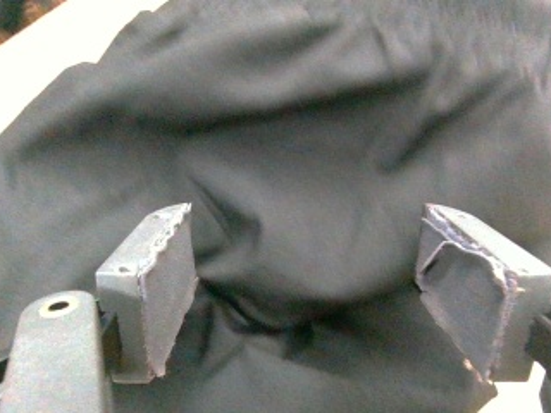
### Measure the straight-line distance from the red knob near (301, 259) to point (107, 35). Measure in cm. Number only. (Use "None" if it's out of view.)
None

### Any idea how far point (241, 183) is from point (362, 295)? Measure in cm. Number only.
4.3

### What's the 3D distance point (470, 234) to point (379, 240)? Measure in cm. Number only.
2.4

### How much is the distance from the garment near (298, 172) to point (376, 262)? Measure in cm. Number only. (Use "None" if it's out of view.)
3.1

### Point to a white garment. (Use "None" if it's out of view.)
None

